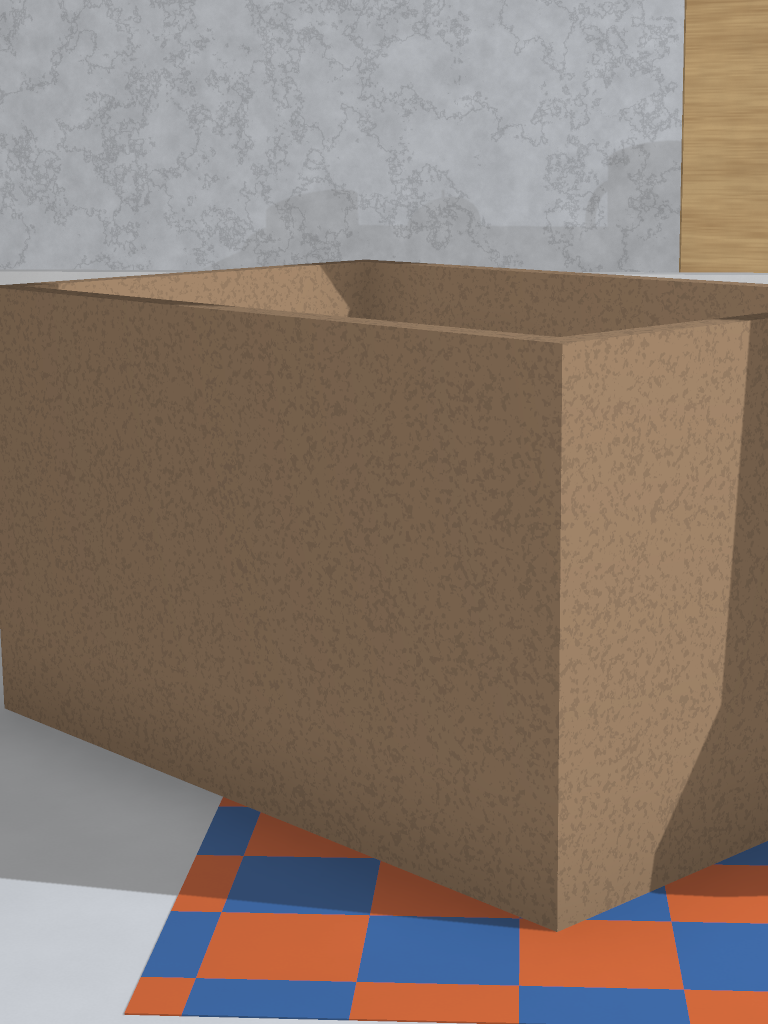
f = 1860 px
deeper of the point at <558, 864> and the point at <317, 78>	point at <317, 78>
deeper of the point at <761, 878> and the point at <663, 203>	point at <663, 203>
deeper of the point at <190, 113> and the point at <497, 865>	point at <190, 113>
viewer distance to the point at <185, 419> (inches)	25.0
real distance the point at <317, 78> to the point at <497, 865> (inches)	138.4
